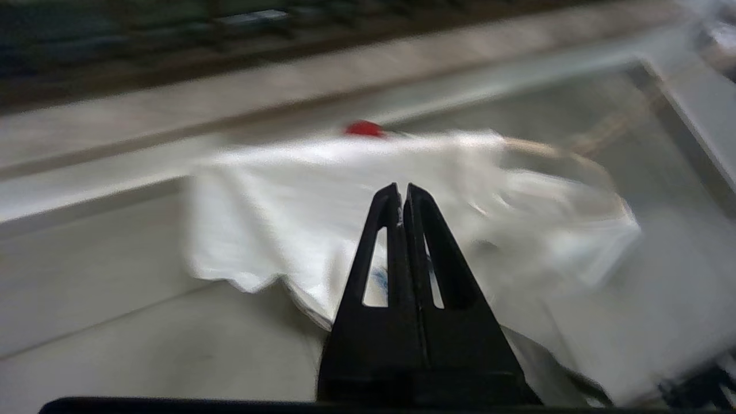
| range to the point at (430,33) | 82.0 centimeters |
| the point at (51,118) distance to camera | 63.9 centimeters |
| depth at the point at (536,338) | 93.6 centimeters |
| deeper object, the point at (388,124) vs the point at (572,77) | The point at (572,77) |
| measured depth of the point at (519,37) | 89.4 centimeters |
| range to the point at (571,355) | 93.6 centimeters |
